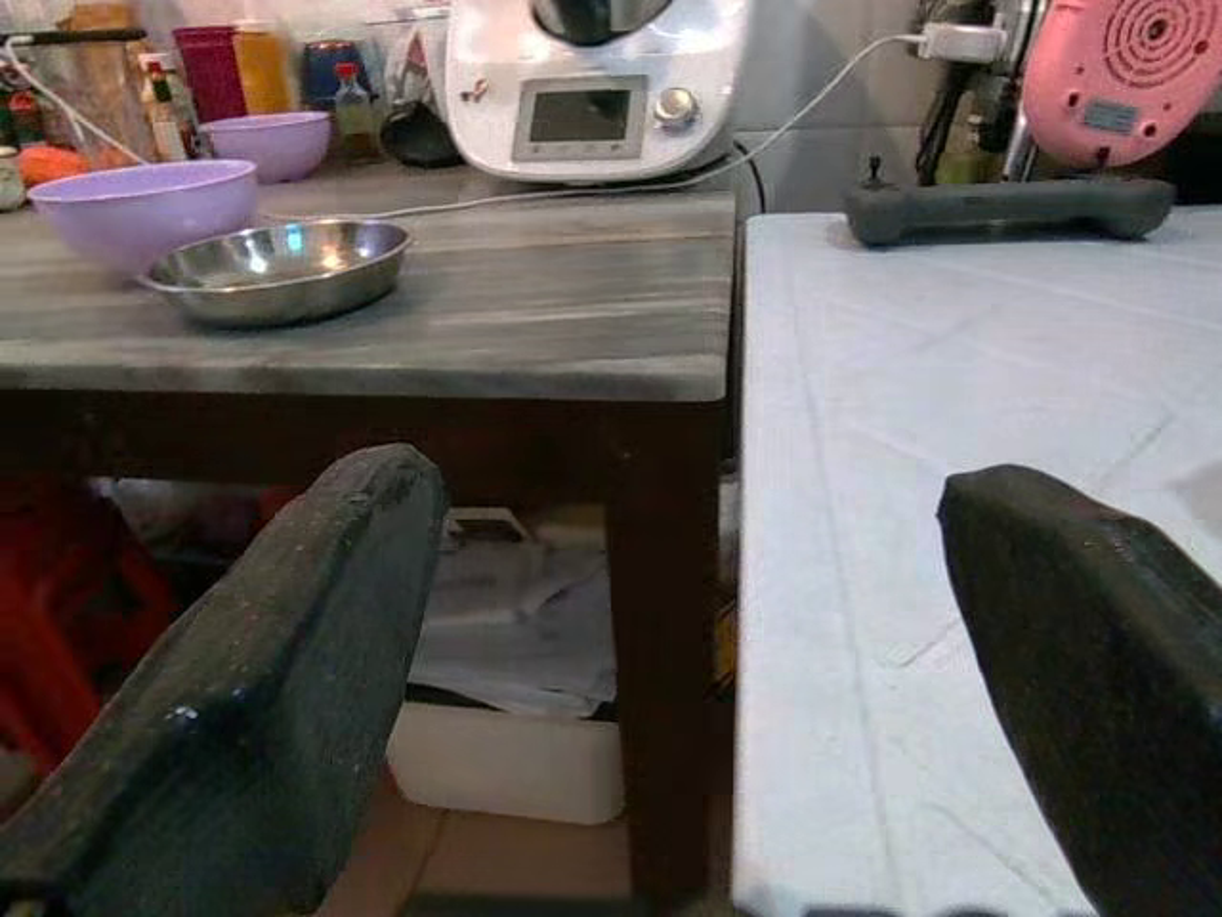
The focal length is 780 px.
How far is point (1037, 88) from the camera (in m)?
0.56
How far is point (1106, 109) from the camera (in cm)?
55.4
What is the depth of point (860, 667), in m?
0.19
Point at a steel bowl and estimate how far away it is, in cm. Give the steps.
Pixel: (346, 272)
Endpoints: (161, 292), (401, 258)
Apparent size = sqrt((401 - 161)^2 + (292 - 258)^2) = 242 px
Real size: about 13.3 cm
Depth = focal length * real size / apparent size = 780 * 13.3 / 242 = 42.9 cm
